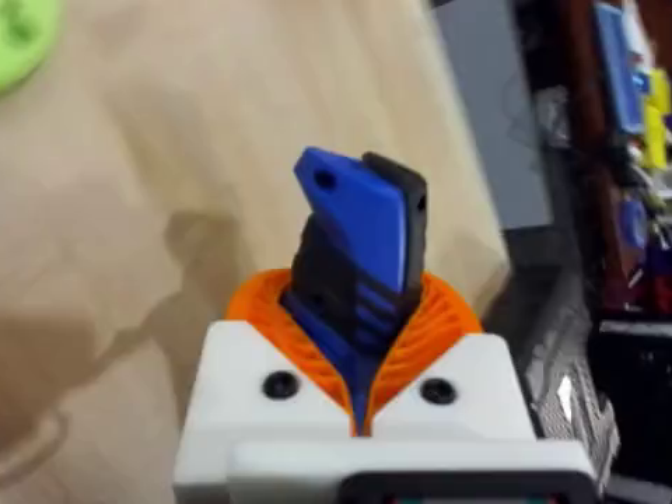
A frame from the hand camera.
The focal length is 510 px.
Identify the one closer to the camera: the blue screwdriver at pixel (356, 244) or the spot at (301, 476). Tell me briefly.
That's the spot at (301, 476).

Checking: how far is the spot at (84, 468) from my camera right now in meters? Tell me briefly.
The depth is 0.213 m.

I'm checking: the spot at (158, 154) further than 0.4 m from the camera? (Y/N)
N

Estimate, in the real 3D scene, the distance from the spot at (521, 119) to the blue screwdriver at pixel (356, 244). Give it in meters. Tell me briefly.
Roughly 1.253 m.

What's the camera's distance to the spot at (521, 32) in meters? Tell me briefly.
It's roughly 1.257 m from the lens.

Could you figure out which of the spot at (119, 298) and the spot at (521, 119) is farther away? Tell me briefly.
The spot at (521, 119), by depth.

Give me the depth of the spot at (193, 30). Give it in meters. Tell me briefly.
Approximately 0.265 m.

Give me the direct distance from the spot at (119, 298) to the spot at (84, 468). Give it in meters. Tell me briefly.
roughly 0.070 m

